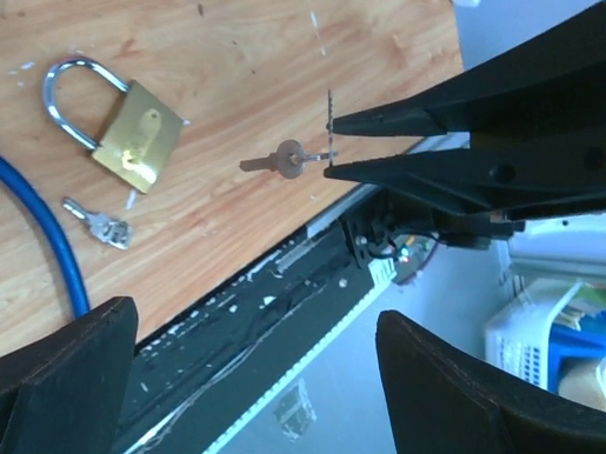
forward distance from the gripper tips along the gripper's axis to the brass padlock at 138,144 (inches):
8.2
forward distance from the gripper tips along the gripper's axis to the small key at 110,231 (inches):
6.4
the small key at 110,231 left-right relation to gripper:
left
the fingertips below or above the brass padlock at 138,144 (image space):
below
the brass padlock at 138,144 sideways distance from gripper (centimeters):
8.8 to the left
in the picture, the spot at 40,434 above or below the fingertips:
below
